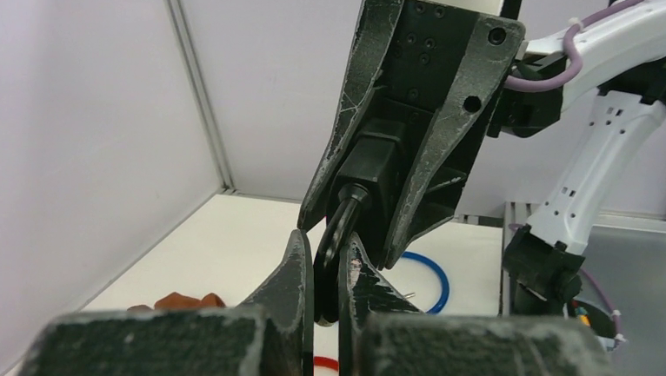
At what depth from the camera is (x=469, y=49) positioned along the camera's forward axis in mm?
166

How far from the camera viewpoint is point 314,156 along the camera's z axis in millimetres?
925

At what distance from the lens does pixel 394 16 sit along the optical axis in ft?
0.58

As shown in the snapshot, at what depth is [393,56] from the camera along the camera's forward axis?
0.627ft

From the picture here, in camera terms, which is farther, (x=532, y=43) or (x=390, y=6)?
(x=532, y=43)

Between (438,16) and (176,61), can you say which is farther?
(176,61)

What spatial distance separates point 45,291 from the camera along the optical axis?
2.145ft

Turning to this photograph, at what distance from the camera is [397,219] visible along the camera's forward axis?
5.74 inches

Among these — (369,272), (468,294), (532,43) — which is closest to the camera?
(369,272)

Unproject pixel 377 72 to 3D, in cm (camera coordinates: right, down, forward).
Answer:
(2.1, -5.5, 17.8)

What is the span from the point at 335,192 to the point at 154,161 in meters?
0.81

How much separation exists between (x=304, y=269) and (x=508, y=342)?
0.07 metres

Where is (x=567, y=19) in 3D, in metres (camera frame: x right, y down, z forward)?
(0.378, -0.272, 0.600)

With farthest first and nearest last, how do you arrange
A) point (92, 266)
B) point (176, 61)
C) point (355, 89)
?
1. point (176, 61)
2. point (92, 266)
3. point (355, 89)

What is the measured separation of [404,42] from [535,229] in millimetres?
388

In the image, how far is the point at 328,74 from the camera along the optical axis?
79.7 centimetres

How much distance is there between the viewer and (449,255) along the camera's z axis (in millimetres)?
695

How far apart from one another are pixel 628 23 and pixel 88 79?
800 mm

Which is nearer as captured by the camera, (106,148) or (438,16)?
(438,16)

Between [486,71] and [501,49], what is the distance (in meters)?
0.01

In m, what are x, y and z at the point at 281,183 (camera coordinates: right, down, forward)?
(-0.138, -0.011, 1.010)

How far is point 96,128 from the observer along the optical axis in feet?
2.34

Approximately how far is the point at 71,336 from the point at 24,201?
0.75 metres
